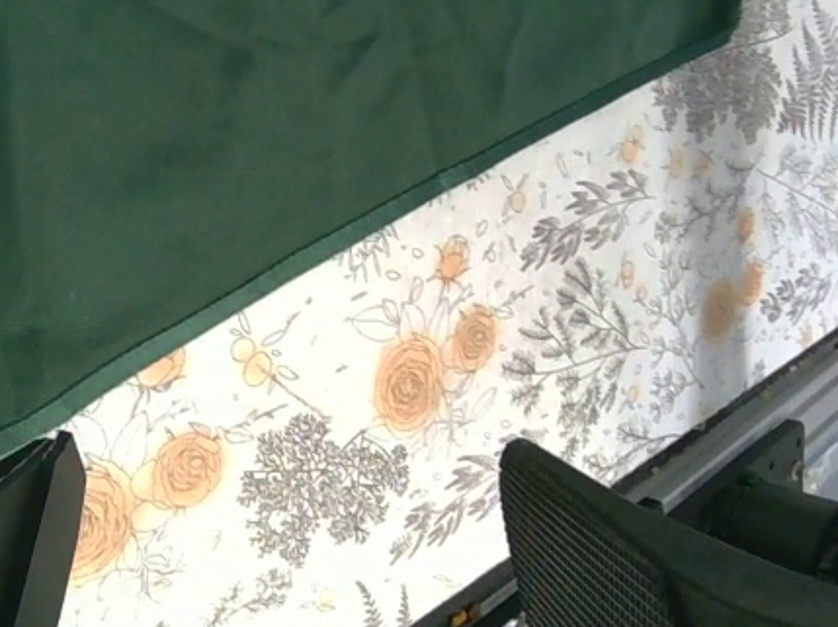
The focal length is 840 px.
Could you work out how far sideways the hand needs to shift to line up with the napkin located at <131, 118>? A rough figure will do.
left: 48mm

Compute the distance along the gripper's forward axis from the finger tips to the napkin located at <131, 118>. A rough figure will do.
132mm

